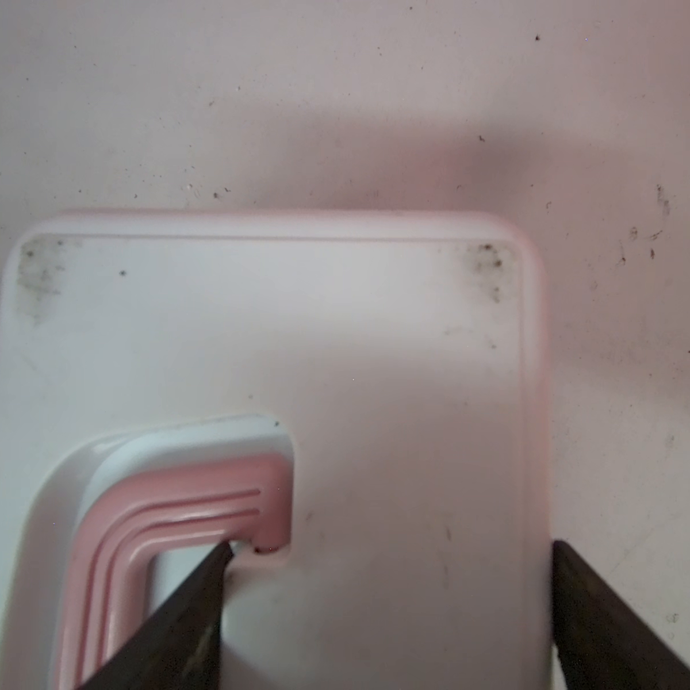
**What vertical direction in the picture is the white lid seen at <273, 334> from the pink handle seen at <177, 519>, up or down?**
up

**Compared with the gripper, is the white lid seen at <273, 334> farther left? Answer yes or no.**
yes

**in the photo, which way should the gripper shift sideways to get in line with the pink handle seen at <177, 519>?**
left

